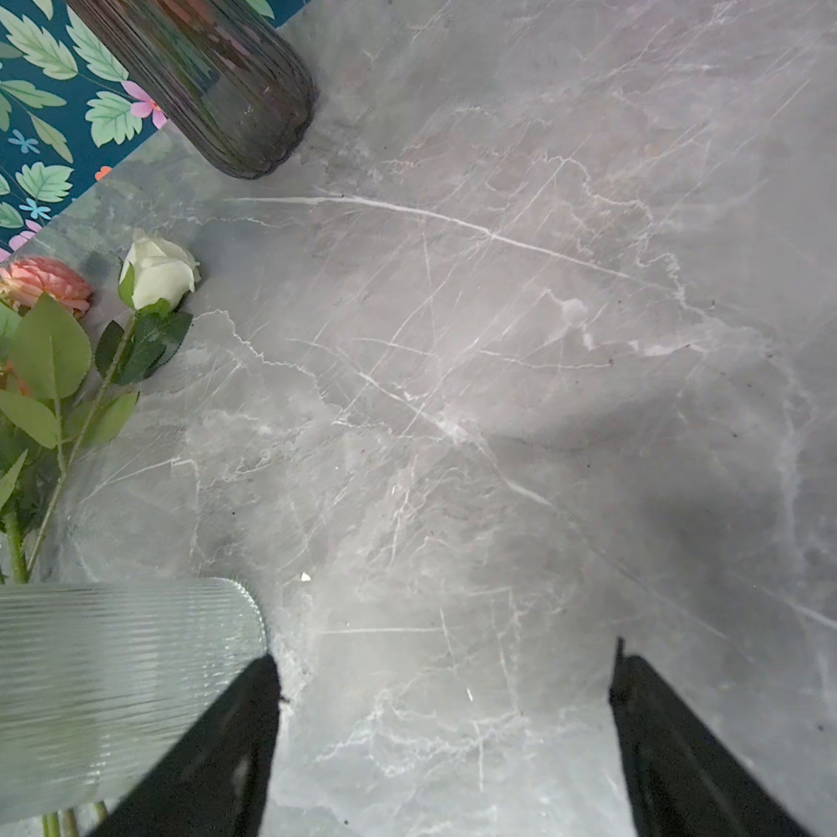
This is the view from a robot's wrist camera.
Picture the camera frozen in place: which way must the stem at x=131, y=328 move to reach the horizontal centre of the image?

right

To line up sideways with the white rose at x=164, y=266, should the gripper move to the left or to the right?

left

